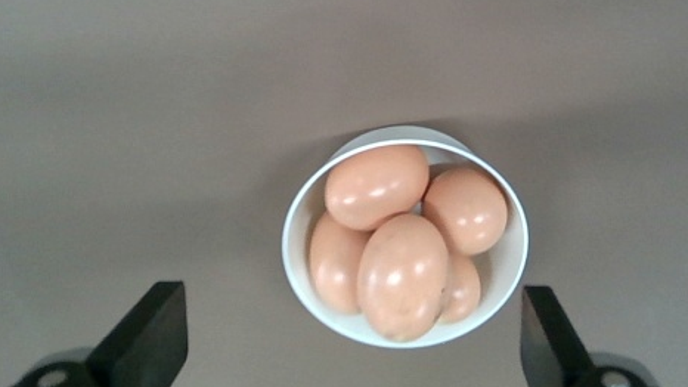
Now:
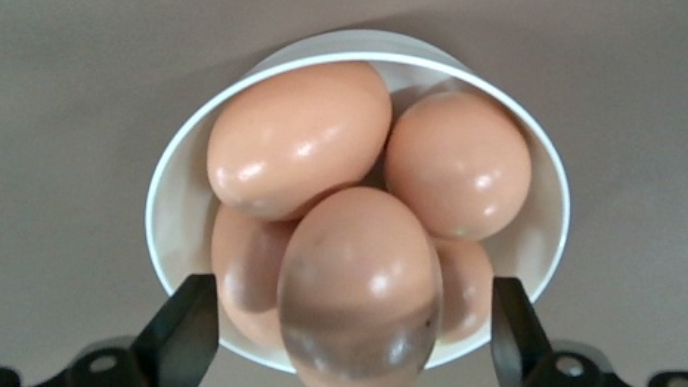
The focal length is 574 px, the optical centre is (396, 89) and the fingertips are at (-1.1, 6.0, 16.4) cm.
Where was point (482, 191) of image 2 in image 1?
[477, 224]
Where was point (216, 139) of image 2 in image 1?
[331, 181]
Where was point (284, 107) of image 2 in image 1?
[370, 167]
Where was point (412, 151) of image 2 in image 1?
[439, 198]
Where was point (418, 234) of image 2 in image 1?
[441, 243]
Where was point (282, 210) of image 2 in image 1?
[365, 224]
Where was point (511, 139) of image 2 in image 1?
[496, 196]
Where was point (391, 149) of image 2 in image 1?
[428, 196]
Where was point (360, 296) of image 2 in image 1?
[407, 274]
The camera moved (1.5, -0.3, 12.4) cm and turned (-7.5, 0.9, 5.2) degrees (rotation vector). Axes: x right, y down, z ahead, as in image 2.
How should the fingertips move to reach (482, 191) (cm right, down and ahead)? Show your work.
In image 1: (477, 224)
Lens distortion: small
Without the rotation = (477, 224) rotated by (7.5, -0.9, -5.2) degrees = (474, 139)
Shift in y = 139 - 191 = -52 px
Pixels from centre = 139 - 89 = 50 px
Depth = (focal length * move down - pixels from centre * move ahead) / shift = (574 * (-0.3) - 50 * 12.4) / (-52) = (-172.2 - 620) / (-52) = -792.2 / (-52) = 15.2 cm
Right of the camera = (x - centre x) * depth / focal length = (482 - 396) * 15.2 / 574 = 2.3 cm
Down from the camera = (y - centre y) * depth / focal length = (191 - 89) * 15.2 / 574 = 2.7 cm
Offset = (right, down, depth) - fingertips = (2.3, 2.7, 15.2) - (-1.1, 6.0, 16.4) = (3.4, -3.3, -1.2) cm
Would the fingertips close on that exact spot? no
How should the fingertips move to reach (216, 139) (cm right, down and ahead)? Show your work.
In image 1: (331, 181)
Lens distortion: small
Without the rotation = (331, 181) rotated by (7.5, -0.9, -5.2) degrees = (328, 111)
Shift in x = 328 - 216 = 112 px
Pixels from centre = 328 - 396 = -68 px
Depth = (focal length * move right - pixels from centre * move ahead) / shift = (574 * 1.5 - (-68) * 12.4) / 112 = (861 - (-843.2)) / 112 = 1704.2 / 112 = 15.2 cm
Right of the camera = (x - centre x) * depth / focal length = (216 - 396) * 15.2 / 574 = -4.8 cm
Down from the camera = (y - centre y) * depth / focal length = (139 - 89) * 15.2 / 574 = 1.3 cm
Offset = (right, down, depth) - fingertips = (-4.8, 1.3, 15.2) - (-1.1, 6.0, 16.4) = (-3.7, -4.7, -1.2) cm
Would the fingertips close on that exact spot? no
